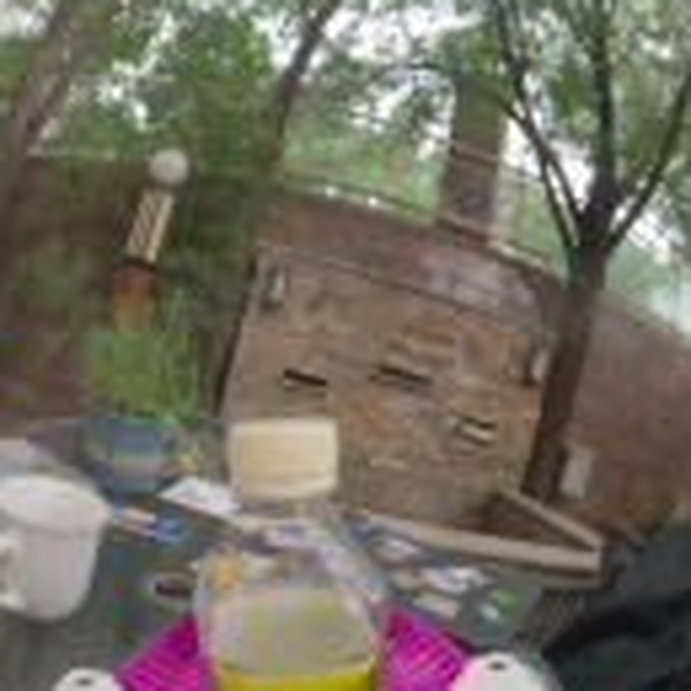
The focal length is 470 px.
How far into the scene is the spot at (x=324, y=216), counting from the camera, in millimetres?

About 3265 mm

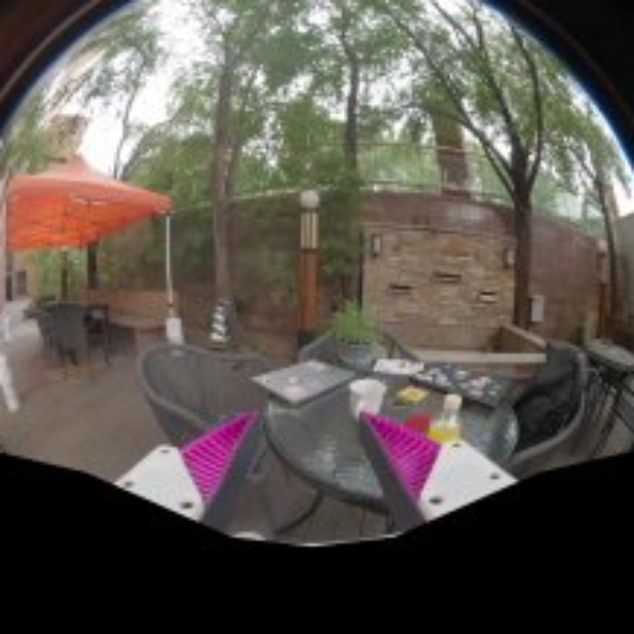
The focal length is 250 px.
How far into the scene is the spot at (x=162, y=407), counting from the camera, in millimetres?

About 594 mm

